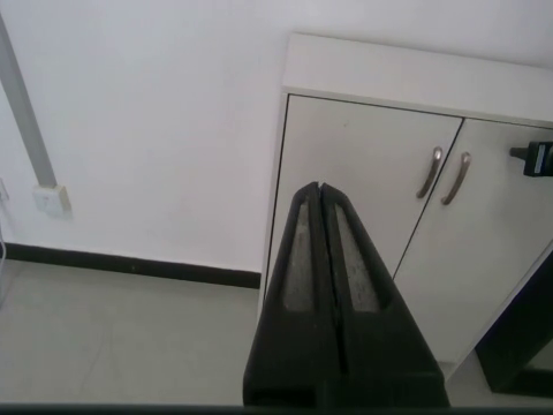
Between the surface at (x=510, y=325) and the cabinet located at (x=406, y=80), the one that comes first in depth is the cabinet located at (x=406, y=80).
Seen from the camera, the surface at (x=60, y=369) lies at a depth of 92.7 centimeters.
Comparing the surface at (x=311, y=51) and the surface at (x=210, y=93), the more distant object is the surface at (x=210, y=93).
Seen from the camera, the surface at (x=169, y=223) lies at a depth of 101.3 centimeters.
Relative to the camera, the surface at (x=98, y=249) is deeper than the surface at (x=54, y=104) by 27.2 centimeters.
